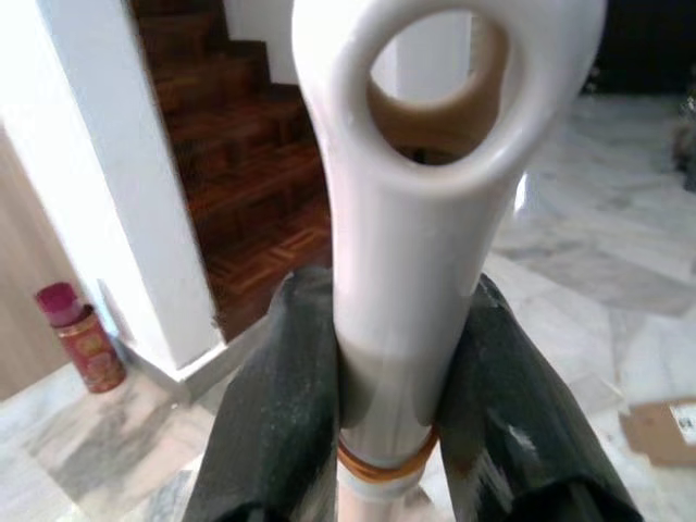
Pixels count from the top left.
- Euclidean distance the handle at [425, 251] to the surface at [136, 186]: 92.4 cm
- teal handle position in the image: Not found
